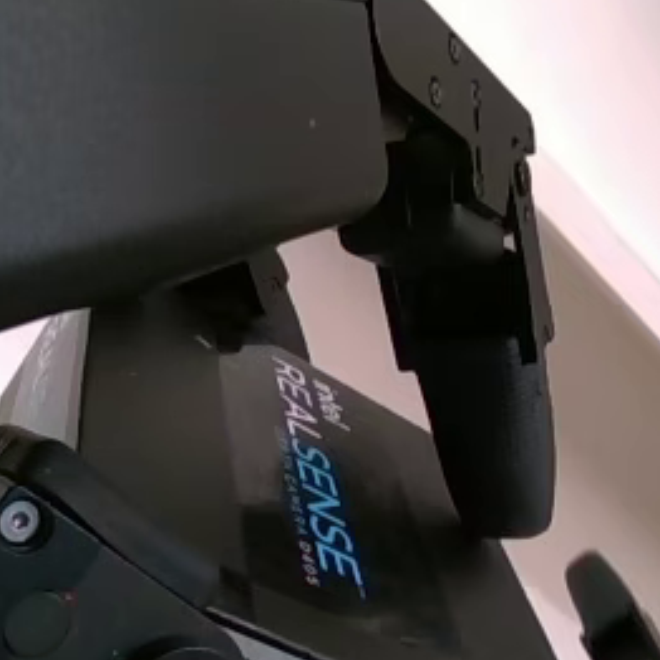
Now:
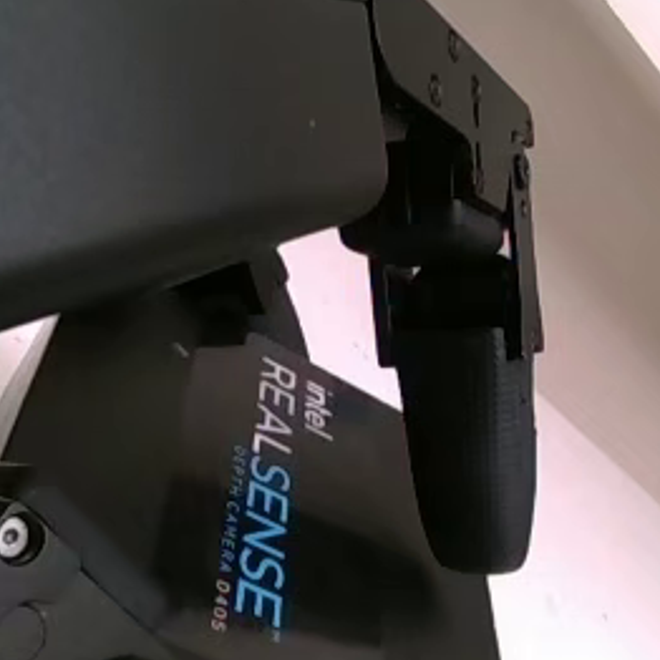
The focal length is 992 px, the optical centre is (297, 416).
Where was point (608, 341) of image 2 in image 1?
[573, 515]
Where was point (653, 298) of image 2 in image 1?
[611, 474]
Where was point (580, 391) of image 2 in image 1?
[551, 562]
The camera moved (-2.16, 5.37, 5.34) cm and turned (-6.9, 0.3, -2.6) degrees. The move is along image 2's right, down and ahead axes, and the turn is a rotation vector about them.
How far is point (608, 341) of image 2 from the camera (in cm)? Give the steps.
Match in image 1: (573, 515)
Lens distortion: small
Without the rotation = (573, 515) rotated by (6.9, -0.3, 2.6) degrees = (564, 407)
Shift in y = 407 − 341 = 66 px
Pixels from centre = 407 − 416 = -9 px
Depth = (focal length × move down − pixels from centre × move ahead) ÷ shift = (992 × 5.37 − (-9) × 5.34) ÷ 66 = (5327.04 − (-48.06)) ÷ 66 = 5375.1 ÷ 66 = 81.4 cm
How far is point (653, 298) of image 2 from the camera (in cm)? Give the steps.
Match in image 1: (611, 474)
Lens distortion: small
Without the rotation = (611, 474) rotated by (6.9, -0.3, 2.6) degrees = (605, 368)
Shift in y = 368 − 298 = 70 px
Pixels from centre = 368 − 416 = -48 px
Depth = (focal length × move down − pixels from centre × move ahead) ÷ shift = (992 × 5.37 − (-48) × 5.34) ÷ 70 = (5327.04 − (-256.32)) ÷ 70 = 5583.36 ÷ 70 = 79.8 cm
